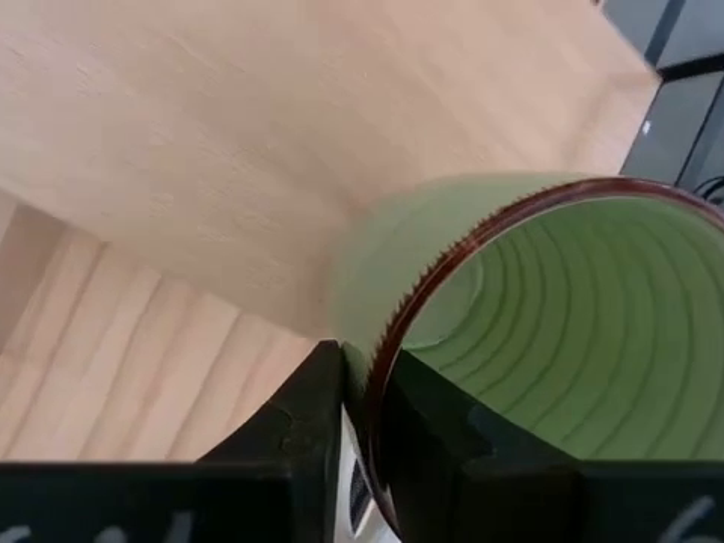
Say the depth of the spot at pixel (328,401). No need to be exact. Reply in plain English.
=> 74 millimetres from the camera.
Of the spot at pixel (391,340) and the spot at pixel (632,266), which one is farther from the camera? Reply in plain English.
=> The spot at pixel (632,266) is deeper.
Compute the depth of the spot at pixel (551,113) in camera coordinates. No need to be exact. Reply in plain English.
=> The depth is 242 millimetres.
